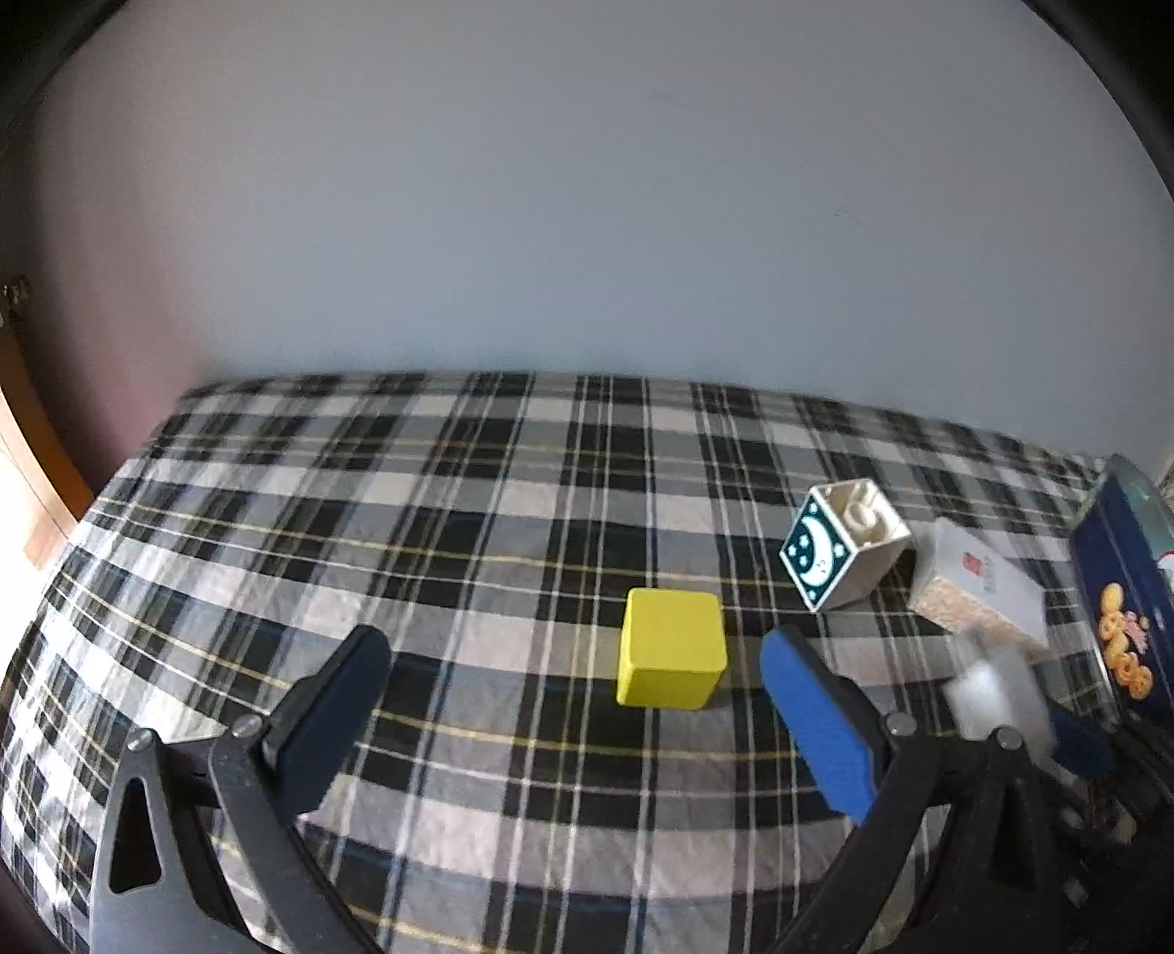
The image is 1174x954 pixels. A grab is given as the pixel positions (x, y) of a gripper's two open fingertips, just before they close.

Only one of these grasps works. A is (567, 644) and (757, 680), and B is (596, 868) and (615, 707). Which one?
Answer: A

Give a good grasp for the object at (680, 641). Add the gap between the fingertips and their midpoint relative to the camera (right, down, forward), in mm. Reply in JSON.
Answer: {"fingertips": [[586, 657], [738, 660]], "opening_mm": 51, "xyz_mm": [29, 51, 136]}

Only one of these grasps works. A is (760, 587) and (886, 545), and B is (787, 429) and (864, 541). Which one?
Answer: A

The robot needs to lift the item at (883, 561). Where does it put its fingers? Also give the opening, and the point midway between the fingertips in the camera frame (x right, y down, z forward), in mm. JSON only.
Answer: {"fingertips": [[783, 509], [876, 628]], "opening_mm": 65, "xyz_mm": [100, 25, 156]}

